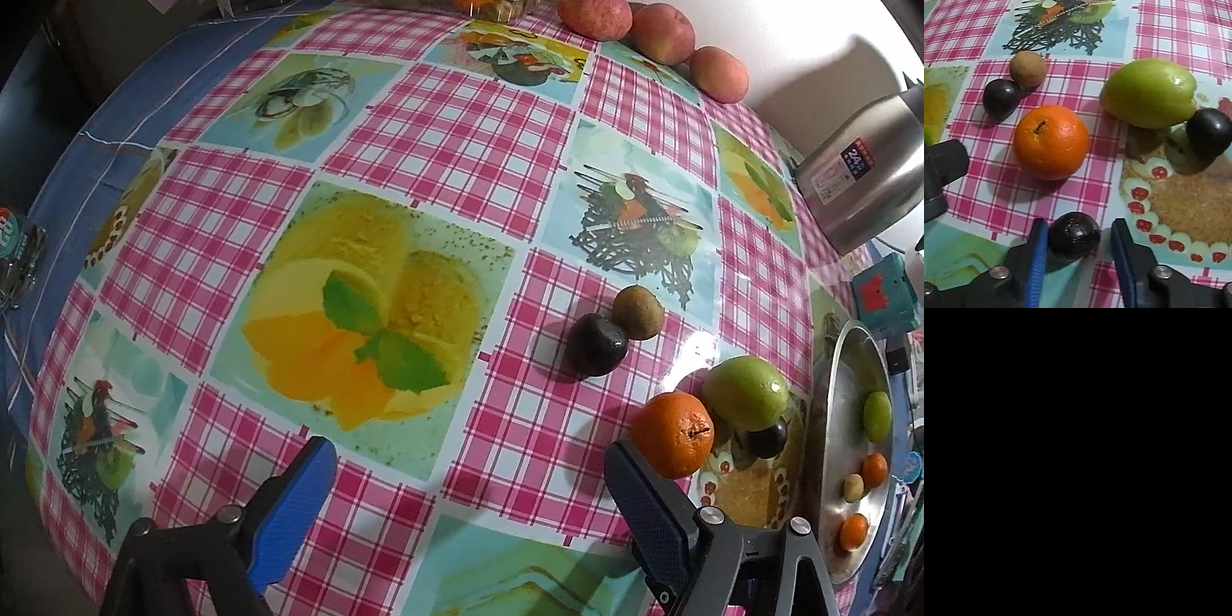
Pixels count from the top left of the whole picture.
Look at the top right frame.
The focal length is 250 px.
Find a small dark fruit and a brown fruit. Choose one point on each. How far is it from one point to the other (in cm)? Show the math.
Small dark fruit: pixel (1073, 235), depth ≈ 10.9 cm
Brown fruit: pixel (1028, 68), depth ≈ 14.3 cm
Offset across the image ≈ 9.4 cm
Depth offset = 14.3 − 10.9 = 3.4 cm
Straight-line distance = √(offset across the image² + depth offset²) = √(9.4² + 3.4²) = 10.0 cm
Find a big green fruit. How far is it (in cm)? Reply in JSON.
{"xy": [1149, 93], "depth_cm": 11.1}
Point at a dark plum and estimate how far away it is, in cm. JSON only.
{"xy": [1209, 129], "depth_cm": 11.5}
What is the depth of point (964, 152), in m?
0.116
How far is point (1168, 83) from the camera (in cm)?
10.9
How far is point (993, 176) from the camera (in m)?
0.149
